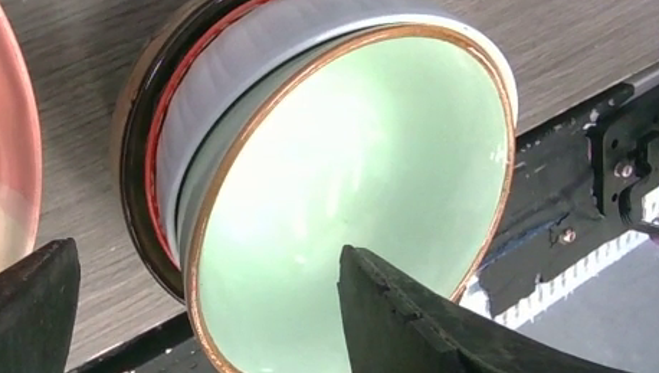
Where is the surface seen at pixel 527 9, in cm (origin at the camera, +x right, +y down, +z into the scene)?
(10.5, -9.6, 35.8)

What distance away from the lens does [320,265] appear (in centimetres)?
20.6

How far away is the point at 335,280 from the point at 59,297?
0.104 metres

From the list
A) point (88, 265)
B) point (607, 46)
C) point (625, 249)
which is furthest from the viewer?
point (625, 249)

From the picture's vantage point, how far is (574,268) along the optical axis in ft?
1.510

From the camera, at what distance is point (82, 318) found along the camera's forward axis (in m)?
0.259

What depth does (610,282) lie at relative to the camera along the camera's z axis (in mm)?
494

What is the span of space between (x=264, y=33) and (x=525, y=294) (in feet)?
1.067

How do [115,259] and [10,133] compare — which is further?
[115,259]

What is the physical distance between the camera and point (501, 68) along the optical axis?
193 mm

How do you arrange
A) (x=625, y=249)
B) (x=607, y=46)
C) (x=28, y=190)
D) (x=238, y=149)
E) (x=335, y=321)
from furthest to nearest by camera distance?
(x=625, y=249)
(x=607, y=46)
(x=335, y=321)
(x=28, y=190)
(x=238, y=149)

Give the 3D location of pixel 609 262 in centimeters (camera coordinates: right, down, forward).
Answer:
(19.5, 5.4, 48.4)

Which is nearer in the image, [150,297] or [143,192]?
[143,192]

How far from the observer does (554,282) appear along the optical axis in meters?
0.452

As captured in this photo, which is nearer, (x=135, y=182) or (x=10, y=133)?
(x=10, y=133)

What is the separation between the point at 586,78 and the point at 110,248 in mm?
302

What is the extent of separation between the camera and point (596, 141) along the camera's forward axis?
0.424 meters

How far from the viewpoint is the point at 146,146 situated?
185 mm

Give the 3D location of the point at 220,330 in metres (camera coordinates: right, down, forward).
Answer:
(-0.031, 0.041, 0.173)

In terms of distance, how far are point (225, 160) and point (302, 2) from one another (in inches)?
2.14

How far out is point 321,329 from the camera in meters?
0.206

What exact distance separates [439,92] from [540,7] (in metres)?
0.199

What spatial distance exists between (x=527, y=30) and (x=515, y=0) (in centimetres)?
2.0
